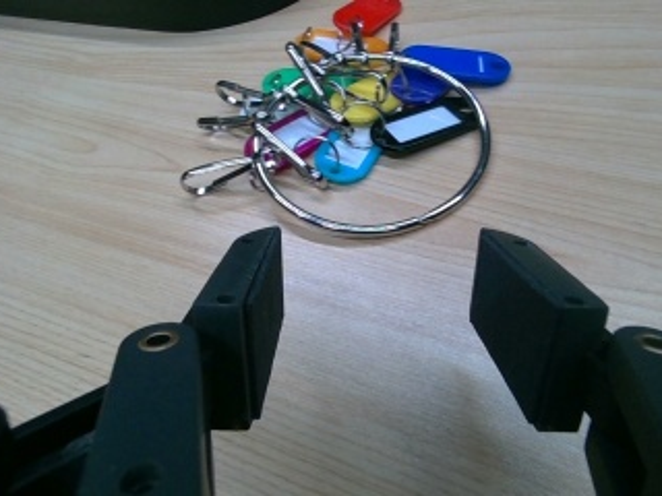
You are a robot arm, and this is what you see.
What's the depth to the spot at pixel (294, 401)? 123 millimeters.
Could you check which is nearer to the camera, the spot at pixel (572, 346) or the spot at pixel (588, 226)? The spot at pixel (572, 346).
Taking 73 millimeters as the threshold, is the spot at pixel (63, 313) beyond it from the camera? Yes.
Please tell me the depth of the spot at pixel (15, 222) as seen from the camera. 183 millimeters.
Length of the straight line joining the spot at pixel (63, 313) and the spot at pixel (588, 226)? 175 millimeters.
